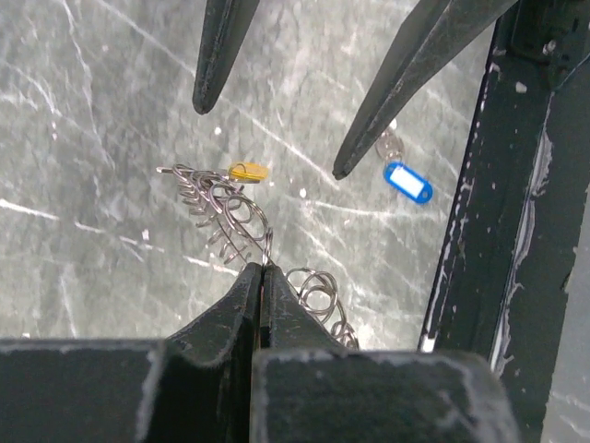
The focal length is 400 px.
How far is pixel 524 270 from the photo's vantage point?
1.177 ft

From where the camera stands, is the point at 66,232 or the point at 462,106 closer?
the point at 66,232

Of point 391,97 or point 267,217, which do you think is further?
point 267,217

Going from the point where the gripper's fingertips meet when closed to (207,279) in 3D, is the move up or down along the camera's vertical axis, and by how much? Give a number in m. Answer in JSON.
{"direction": "down", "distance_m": 0.031}

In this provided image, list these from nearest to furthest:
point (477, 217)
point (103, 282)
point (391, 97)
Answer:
point (391, 97) → point (103, 282) → point (477, 217)

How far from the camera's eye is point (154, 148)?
1.154 feet

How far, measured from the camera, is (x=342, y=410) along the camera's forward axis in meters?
0.031

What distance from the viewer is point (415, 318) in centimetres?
35.1

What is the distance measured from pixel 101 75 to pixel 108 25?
4.9 centimetres

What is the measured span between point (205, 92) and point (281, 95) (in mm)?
243

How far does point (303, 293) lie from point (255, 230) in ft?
0.226

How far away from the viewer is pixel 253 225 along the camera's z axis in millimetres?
350

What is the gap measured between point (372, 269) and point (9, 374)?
1.103ft

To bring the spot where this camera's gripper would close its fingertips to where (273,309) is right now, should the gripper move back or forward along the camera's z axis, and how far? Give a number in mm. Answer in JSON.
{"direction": "back", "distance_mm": 52}

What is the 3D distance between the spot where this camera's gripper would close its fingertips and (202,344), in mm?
75

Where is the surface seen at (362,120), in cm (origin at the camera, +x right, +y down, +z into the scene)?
(2.3, -3.5, 13.9)

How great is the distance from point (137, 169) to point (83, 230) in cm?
7.0

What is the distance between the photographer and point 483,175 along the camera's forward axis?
14.59 inches

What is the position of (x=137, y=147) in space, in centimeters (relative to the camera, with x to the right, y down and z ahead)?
(-14.1, -6.6, 35.1)

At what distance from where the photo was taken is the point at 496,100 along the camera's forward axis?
1.250 feet

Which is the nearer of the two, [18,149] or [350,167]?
[350,167]

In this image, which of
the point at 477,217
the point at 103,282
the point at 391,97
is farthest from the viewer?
the point at 477,217

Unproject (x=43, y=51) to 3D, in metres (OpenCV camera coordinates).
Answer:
(-0.231, -0.156, 0.356)

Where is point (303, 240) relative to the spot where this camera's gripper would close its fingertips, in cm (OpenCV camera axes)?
(1.9, -0.2, 20.3)

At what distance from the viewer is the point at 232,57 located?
0.459ft

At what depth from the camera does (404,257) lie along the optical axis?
357 millimetres
